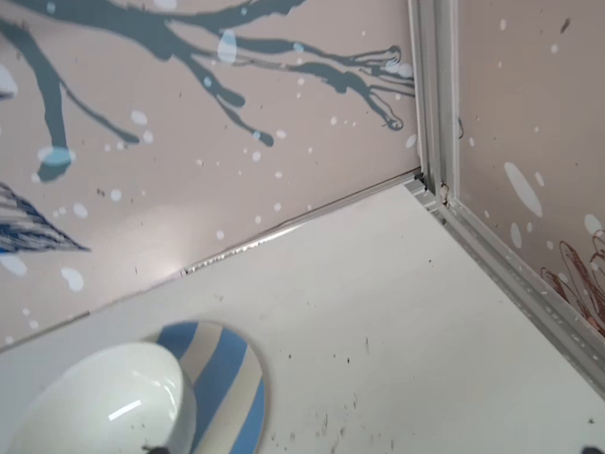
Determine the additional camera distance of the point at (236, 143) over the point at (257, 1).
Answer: Roughly 73 millimeters
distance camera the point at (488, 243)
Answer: Roughly 446 millimeters
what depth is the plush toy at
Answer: I can't spot any plush toy.
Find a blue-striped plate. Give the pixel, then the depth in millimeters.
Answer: (237, 377), 356 millimeters
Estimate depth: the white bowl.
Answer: Roughly 326 millimeters
